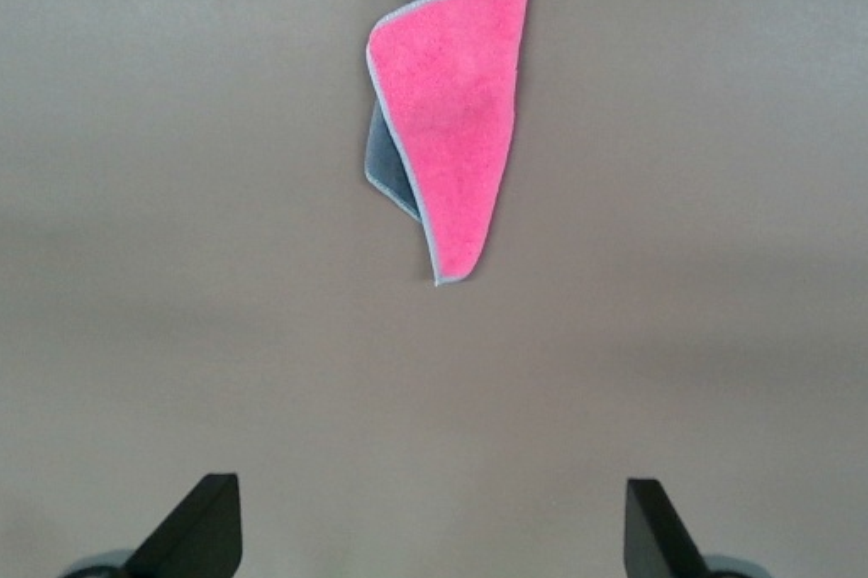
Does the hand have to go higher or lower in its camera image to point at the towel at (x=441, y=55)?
up

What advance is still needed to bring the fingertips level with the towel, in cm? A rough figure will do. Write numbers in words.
thirty-nine centimetres

